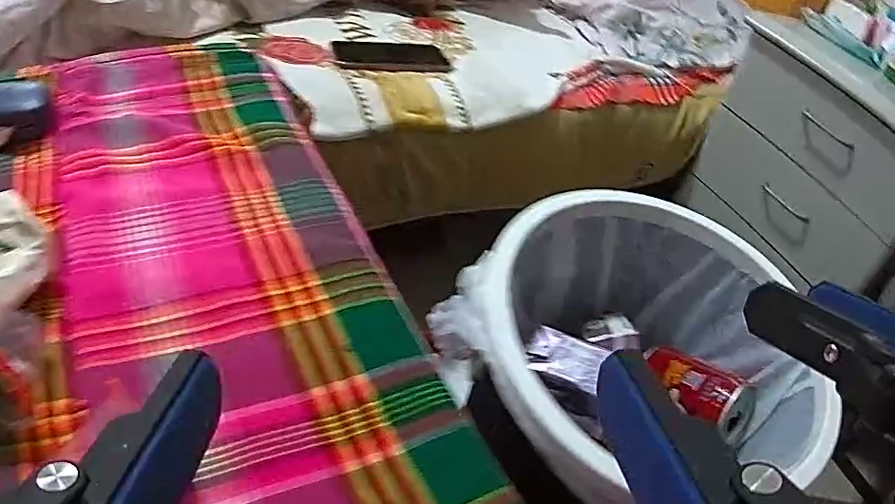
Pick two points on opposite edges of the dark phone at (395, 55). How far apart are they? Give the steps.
Physical span ≈ 16.1 cm
Endpoints: (333, 53), (448, 58)
Apparent span = √((448 − 333)² + (58 − 53)²) = 115 px
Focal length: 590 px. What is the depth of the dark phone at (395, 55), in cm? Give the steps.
Distance from the camera = focal length × physical span / apparent span = 590 × 16.1 / 115 = 82.6 cm
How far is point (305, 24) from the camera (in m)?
0.820
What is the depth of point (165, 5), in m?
0.657
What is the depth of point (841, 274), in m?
0.696
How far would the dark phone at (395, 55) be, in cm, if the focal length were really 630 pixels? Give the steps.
Distance from the camera = focal length × physical span / apparent span = 630 × 16.1 / 115 = 88.2 cm
